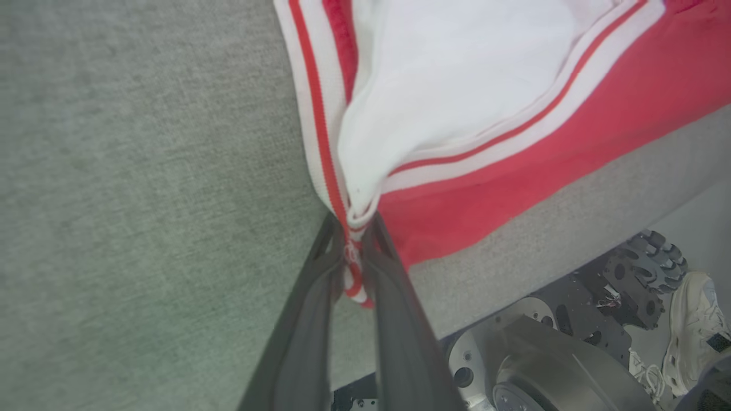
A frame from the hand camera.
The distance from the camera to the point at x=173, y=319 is 4 inches.
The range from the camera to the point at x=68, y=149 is 3 inches.
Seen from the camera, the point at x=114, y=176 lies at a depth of 3 inches.
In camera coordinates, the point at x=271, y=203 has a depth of 4 inches.
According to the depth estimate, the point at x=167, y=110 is 3 inches from the camera.
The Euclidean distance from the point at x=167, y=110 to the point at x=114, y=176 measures 1 inch.
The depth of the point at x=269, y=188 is 4 inches.
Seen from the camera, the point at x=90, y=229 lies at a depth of 3 inches.
